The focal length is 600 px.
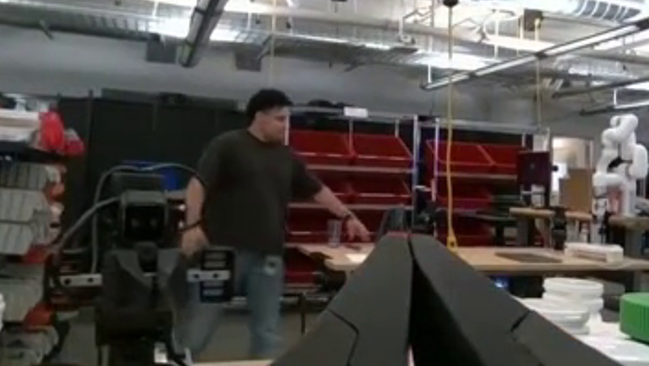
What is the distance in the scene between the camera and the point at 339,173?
4607 mm

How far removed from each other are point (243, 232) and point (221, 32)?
9.605ft

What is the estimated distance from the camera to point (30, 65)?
5087mm

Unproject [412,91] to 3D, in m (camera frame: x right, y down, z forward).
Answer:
(0.818, -0.851, 5.466)

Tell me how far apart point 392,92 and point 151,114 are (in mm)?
2317

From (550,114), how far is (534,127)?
0.761 ft

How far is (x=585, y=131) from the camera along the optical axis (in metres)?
5.39

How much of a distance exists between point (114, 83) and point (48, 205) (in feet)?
9.20

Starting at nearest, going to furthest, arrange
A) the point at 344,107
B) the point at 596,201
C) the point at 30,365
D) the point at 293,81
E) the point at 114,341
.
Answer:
the point at 114,341 < the point at 30,365 < the point at 596,201 < the point at 344,107 < the point at 293,81

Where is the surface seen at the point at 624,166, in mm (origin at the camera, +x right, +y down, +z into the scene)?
(1686, -93, 3288)

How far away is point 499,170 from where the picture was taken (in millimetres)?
4964

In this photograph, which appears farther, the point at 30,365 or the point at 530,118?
the point at 530,118

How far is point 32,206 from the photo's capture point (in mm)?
2504

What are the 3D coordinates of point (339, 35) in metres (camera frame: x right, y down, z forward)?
(0.131, -1.274, 5.122)

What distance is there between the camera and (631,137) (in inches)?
127.92

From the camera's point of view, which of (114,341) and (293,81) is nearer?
(114,341)

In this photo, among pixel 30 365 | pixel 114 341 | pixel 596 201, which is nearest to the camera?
pixel 114 341

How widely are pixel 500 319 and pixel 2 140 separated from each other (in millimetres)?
2723

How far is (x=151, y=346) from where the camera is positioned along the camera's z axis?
2.467 feet

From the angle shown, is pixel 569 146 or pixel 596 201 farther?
pixel 569 146

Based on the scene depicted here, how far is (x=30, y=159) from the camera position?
2.64 m

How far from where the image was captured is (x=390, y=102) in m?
5.43

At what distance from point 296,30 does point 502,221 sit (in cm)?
232.4
